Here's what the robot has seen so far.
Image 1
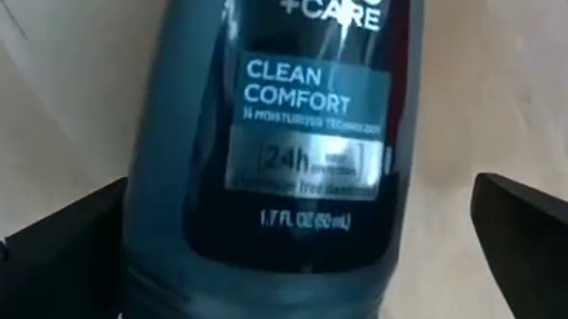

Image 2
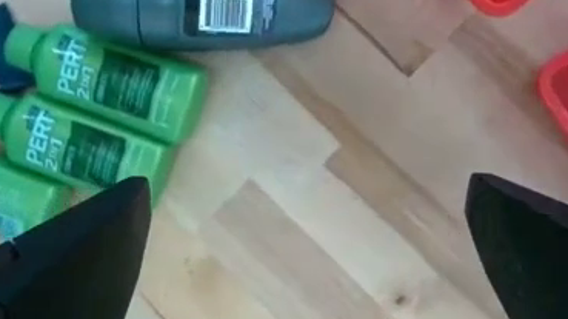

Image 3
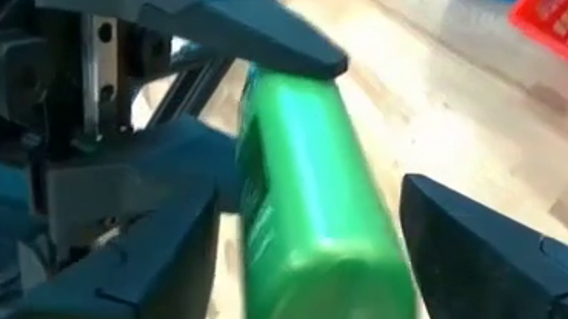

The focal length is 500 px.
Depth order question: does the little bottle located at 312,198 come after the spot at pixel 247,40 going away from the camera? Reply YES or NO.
NO

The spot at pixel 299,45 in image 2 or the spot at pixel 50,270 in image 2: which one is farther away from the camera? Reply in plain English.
The more distant is the spot at pixel 299,45 in image 2.

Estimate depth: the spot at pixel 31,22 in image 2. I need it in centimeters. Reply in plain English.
Looks like 25.3cm.

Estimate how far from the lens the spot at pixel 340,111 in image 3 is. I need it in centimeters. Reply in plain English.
It's roughly 10.7cm from the lens.

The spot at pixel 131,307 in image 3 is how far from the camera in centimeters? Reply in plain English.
The depth is 5.8cm.

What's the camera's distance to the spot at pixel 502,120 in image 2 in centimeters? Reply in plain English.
Depth: 23.0cm.

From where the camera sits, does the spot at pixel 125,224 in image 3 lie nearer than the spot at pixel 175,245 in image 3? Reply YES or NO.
NO

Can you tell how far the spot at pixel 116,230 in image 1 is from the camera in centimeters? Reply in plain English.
The camera is 9.0cm from the spot at pixel 116,230 in image 1.

